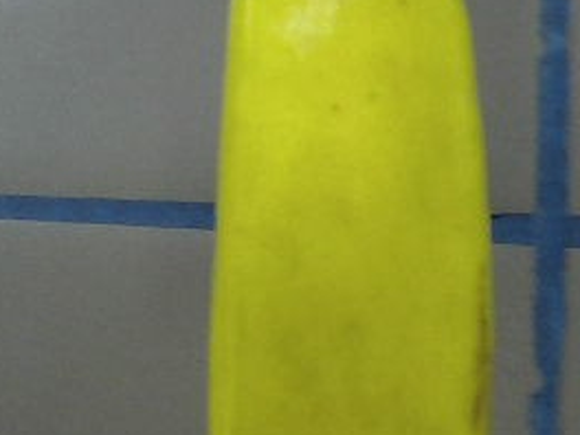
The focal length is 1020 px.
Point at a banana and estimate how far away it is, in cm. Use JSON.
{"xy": [350, 306], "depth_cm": 11.8}
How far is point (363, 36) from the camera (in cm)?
12.6
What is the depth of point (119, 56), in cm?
41.2
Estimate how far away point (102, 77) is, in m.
0.413
